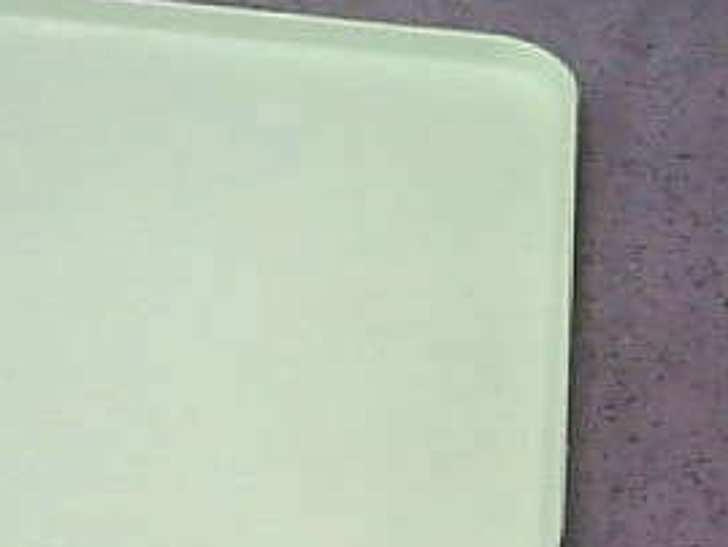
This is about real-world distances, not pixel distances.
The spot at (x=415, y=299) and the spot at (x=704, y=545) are 121 millimetres apart.
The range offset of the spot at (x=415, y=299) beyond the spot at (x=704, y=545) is 69 millimetres.
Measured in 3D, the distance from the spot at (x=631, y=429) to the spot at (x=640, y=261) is 74 millimetres.
